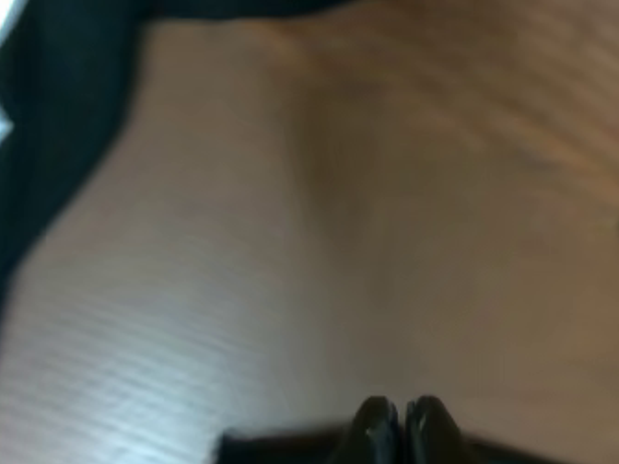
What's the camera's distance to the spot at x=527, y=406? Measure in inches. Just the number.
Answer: 10.3
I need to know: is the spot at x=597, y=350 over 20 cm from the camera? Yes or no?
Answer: Yes
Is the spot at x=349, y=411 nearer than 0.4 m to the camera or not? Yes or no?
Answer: Yes
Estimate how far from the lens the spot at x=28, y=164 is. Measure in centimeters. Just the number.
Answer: 23.6
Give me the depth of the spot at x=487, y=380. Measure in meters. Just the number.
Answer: 0.260
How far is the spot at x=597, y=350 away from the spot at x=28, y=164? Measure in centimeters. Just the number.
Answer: 25.0
